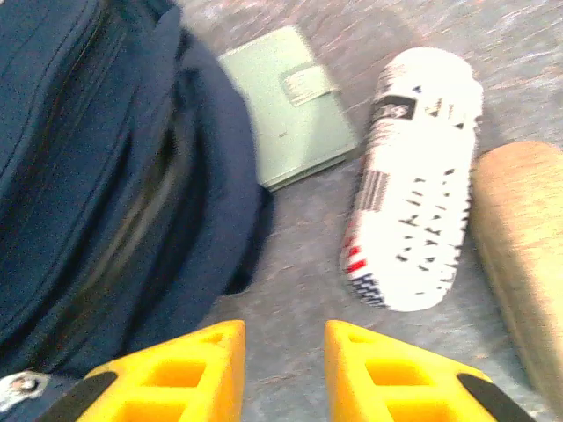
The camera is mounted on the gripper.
The worktop located at (299, 282) from the green wallet located at (291, 105), distance? Answer: Around 11.3 cm.
Which sits closer to the camera, point (498, 112) or point (527, 174), in this frame? Answer: Point (527, 174) is nearer.
Please compute the straight-line distance between point (527, 174) and point (354, 282). Answer: Around 11.1 cm.
What's the range from the camera to the green wallet located at (291, 105)? Answer: That's 22.2 cm.
From where this photo was taken, how far away is the worktop located at (299, 282)? Answer: 21.5 cm from the camera.
